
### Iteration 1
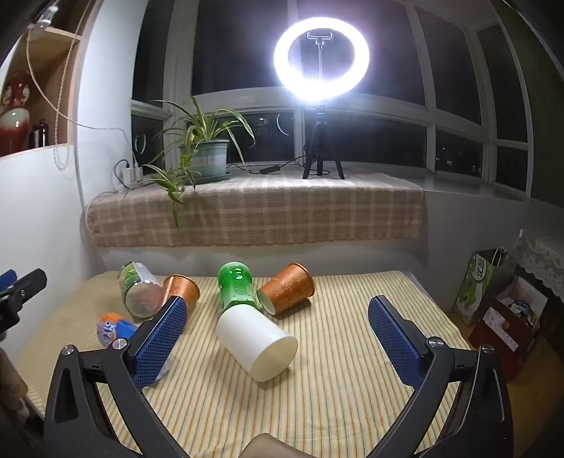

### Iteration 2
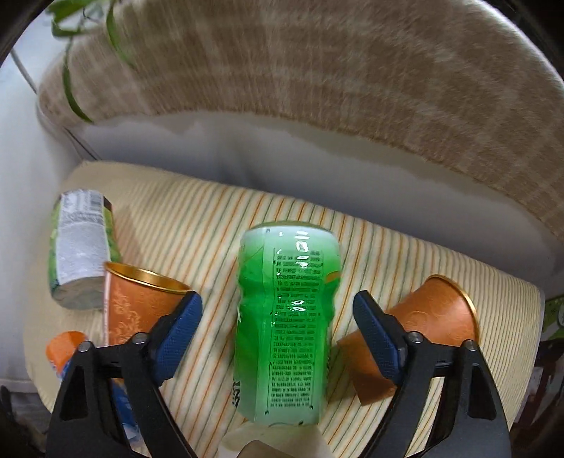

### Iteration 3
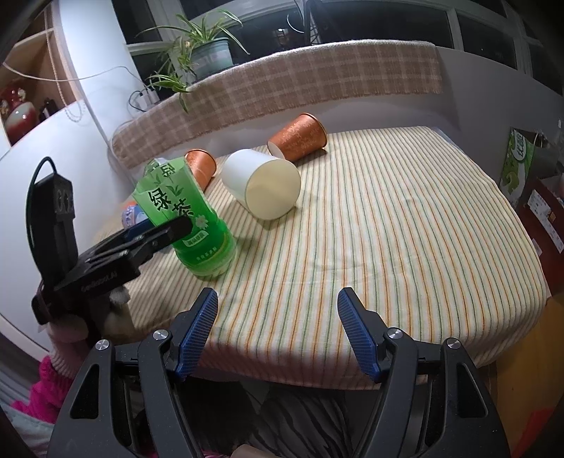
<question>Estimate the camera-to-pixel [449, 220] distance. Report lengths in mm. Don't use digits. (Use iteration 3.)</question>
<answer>one hundred eighty-eight millimetres</answer>
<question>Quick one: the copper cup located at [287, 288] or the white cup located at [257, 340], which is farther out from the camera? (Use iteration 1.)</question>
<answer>the copper cup</answer>
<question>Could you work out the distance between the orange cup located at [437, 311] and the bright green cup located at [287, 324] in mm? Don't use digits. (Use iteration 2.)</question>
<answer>eighty-eight millimetres</answer>
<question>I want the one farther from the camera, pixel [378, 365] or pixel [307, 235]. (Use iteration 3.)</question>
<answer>pixel [307, 235]</answer>
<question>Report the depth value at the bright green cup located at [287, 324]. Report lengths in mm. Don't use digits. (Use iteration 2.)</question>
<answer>one hundred four millimetres</answer>
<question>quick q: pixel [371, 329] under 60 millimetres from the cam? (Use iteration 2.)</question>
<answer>no</answer>
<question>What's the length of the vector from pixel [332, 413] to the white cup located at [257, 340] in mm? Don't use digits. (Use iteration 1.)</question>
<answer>one hundred thirty-three millimetres</answer>
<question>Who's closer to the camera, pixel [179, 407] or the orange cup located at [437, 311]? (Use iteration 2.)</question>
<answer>the orange cup located at [437, 311]</answer>
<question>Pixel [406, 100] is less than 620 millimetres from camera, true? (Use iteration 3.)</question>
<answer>yes</answer>
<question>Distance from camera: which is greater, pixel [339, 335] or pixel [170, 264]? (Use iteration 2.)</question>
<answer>pixel [170, 264]</answer>
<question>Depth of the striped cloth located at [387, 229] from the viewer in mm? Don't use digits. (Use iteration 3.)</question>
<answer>two hundred nine millimetres</answer>
